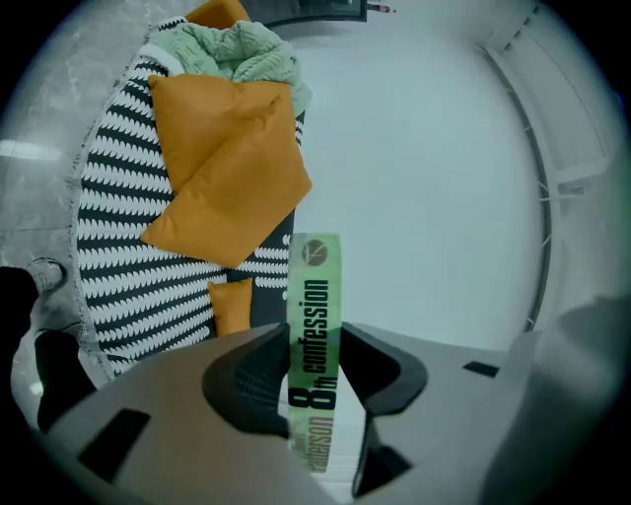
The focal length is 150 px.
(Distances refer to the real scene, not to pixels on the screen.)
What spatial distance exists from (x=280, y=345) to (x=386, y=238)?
412 millimetres

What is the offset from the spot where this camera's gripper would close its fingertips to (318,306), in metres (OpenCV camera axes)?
(-0.006, -0.015, -0.010)

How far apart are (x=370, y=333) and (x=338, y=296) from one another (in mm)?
32

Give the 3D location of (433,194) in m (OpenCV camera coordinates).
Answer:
(0.359, -0.172, 0.369)

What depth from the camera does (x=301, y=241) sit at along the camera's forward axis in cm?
10.6

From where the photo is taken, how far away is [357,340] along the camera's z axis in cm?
8.3

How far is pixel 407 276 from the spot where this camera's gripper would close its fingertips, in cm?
41.1

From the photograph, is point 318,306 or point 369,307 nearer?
point 318,306

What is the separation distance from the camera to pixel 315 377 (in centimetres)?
9.4

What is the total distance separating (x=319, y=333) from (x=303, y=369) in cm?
3.4

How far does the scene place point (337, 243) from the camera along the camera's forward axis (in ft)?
0.34

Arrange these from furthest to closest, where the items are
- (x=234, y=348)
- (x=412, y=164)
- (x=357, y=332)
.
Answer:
1. (x=412, y=164)
2. (x=357, y=332)
3. (x=234, y=348)

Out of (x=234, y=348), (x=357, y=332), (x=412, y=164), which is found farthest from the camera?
(x=412, y=164)

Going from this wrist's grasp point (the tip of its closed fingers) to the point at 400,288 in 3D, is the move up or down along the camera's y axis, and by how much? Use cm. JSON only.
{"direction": "down", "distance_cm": 6.4}

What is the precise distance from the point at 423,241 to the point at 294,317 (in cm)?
45.6

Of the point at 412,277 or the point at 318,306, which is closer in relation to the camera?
the point at 318,306

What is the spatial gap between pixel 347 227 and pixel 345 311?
0.842ft

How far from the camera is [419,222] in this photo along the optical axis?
0.39m

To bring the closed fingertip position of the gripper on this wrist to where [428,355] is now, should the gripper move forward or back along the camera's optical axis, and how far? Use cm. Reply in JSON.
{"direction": "back", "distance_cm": 5.9}

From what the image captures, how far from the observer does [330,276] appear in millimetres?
102

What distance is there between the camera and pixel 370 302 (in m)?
0.43

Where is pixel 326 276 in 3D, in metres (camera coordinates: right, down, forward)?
(0.008, 0.018, 0.102)

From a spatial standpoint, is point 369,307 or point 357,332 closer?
point 357,332

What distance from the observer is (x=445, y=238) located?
370mm

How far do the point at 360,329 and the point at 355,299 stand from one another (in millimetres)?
365

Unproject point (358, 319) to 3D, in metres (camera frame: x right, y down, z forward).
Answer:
(0.135, 0.215, 0.436)

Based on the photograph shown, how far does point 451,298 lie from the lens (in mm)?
373
